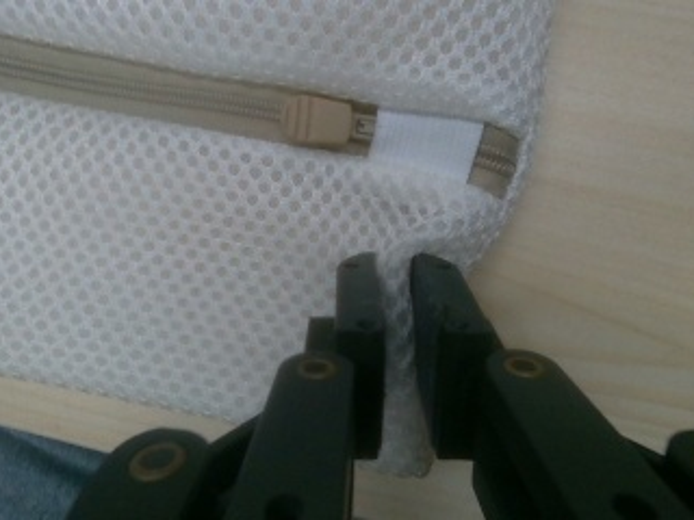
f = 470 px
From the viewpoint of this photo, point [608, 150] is 0.12 m away.
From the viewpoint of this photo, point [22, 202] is 0.12 m away.
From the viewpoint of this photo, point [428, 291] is 0.09 m away.
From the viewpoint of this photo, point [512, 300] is 0.12 m away.
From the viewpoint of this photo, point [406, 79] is 0.12 m away.
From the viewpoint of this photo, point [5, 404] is 0.14 m away.
